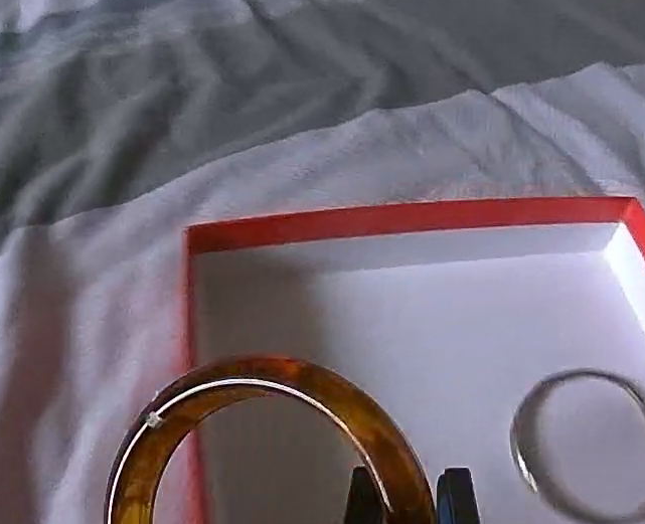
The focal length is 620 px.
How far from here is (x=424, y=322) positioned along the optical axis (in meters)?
0.262

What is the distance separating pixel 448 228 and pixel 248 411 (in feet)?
0.380

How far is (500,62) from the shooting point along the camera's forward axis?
1.346 ft

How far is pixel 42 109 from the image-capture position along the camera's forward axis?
355 mm

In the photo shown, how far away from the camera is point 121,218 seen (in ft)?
0.965

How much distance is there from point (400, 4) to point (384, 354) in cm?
32.9

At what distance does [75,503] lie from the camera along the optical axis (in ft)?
0.653

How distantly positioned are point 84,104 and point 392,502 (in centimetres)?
33.1

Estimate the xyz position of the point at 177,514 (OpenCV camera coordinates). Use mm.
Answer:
(-53, 87, 201)

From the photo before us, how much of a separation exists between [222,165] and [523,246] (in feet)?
0.516

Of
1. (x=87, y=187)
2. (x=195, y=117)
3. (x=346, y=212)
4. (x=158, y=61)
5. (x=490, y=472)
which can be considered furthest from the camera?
(x=158, y=61)

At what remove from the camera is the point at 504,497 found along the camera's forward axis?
0.214m

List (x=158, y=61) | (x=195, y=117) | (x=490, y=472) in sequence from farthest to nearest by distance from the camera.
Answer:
(x=158, y=61) > (x=195, y=117) > (x=490, y=472)

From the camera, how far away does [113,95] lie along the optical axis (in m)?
0.364

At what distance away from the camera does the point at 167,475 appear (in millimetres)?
212

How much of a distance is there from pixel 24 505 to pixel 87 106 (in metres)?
0.245

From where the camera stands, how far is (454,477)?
0.104 meters

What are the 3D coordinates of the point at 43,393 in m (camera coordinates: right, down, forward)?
(-0.114, 0.050, 0.229)

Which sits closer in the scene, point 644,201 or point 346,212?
point 346,212

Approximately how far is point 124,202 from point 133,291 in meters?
0.056

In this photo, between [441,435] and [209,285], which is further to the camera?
[209,285]

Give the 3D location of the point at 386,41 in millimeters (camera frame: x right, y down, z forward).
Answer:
(42, -156, 419)

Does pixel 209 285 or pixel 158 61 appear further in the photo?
pixel 158 61
